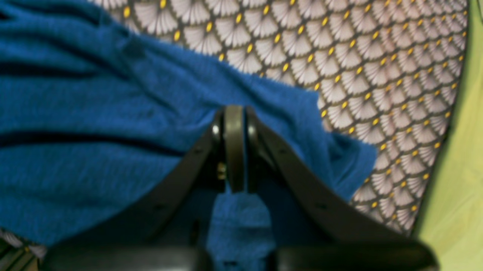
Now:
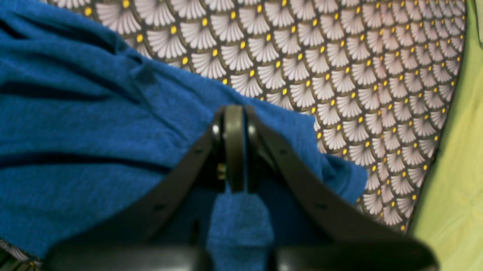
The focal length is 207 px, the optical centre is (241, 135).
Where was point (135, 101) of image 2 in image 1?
[123, 76]
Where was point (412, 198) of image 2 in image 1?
[423, 178]
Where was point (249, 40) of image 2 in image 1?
[246, 13]
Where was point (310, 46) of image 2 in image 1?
[311, 19]
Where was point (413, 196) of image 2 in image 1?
[425, 176]
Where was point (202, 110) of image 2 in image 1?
[198, 88]
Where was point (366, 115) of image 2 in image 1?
[374, 91]
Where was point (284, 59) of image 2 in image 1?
[284, 33]
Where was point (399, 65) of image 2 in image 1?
[407, 38]
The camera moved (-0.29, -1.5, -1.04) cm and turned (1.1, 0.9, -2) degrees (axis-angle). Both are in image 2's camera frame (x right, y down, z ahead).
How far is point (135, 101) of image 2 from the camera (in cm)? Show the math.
Match in image 1: (123, 76)
Lens distortion: small
With the camera's turn undone = (123, 76) rotated by (-1.1, -0.9, 2) degrees = (121, 76)
Shift in y = 76 - 101 = -25 px
Pixels from centre = 76 - 135 = -59 px
Depth = (focal length × move down - pixels from centre × move ahead) / shift = (207 × (-1.5) - (-59) × (-1.04)) / (-25) = (-310.5 - 61.36) / (-25) = -371.86 / (-25) = 14.9 cm
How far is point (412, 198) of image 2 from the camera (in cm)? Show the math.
Match in image 1: (423, 178)
Lens distortion: small
With the camera's turn undone = (423, 178) rotated by (-1.1, -0.9, 2) degrees = (416, 188)
Shift in y = 188 - 198 = -10 px
Pixels from centre = 188 - 135 = 53 px
Depth = (focal length × move down - pixels from centre × move ahead) / shift = (207 × (-1.5) - 53 × (-1.04)) / (-10) = (-310.5 - (-55.12)) / (-10) = -255.38 / (-10) = 25.5 cm
